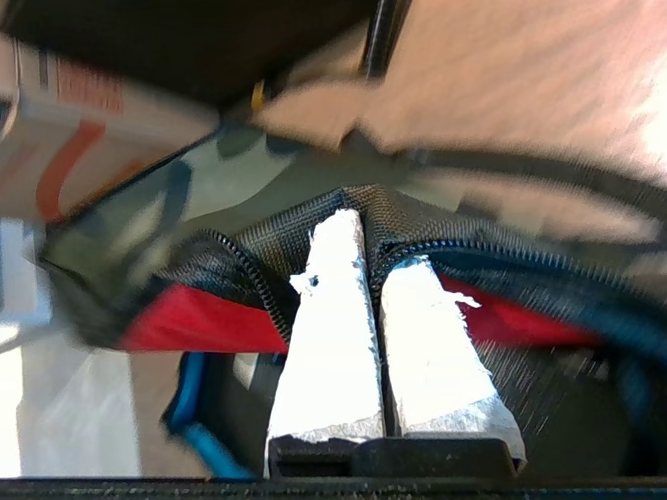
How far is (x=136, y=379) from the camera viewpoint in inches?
26.91

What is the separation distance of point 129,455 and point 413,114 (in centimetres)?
65.1

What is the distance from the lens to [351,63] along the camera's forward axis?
1.470ft

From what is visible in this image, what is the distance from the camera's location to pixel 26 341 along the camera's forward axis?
3.270ft

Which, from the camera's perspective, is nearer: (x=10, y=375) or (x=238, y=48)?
(x=238, y=48)

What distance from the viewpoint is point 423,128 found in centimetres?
39.7

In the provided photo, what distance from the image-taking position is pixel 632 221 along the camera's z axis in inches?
11.29

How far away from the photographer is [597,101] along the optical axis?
0.312m

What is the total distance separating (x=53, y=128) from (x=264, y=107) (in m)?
0.217

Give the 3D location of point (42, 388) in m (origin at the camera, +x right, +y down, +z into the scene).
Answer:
(-0.609, 0.290, 0.928)

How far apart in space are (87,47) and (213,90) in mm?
137

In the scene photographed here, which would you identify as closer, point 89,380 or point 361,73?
point 361,73

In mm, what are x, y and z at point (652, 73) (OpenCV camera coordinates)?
(208, -115, 293)

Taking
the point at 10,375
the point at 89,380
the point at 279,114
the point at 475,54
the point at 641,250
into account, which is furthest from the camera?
the point at 10,375

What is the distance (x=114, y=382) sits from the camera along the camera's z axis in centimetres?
72.5

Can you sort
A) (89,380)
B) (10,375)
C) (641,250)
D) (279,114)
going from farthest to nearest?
1. (10,375)
2. (89,380)
3. (279,114)
4. (641,250)

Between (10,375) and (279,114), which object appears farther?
(10,375)

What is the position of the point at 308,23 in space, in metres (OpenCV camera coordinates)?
(-0.024, -0.213, 0.422)

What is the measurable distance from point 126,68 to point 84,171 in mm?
139

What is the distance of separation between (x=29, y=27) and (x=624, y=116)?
0.465 m

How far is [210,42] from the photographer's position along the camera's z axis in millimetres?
428

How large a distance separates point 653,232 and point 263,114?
0.400 m

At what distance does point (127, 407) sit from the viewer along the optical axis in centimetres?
69.8
